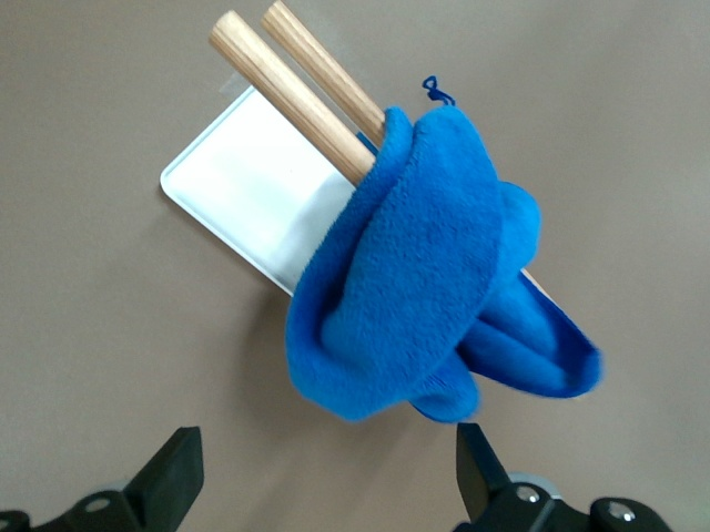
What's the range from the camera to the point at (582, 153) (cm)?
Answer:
It's about 43.7 centimeters away.
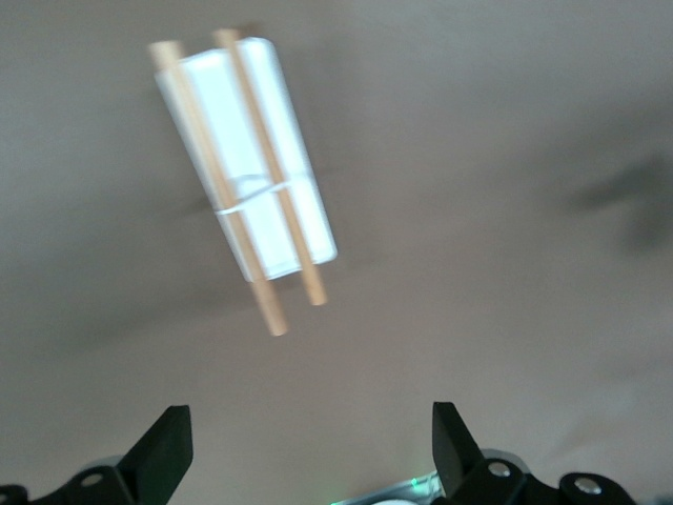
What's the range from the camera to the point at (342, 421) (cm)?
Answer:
It's about 57.3 centimeters away.
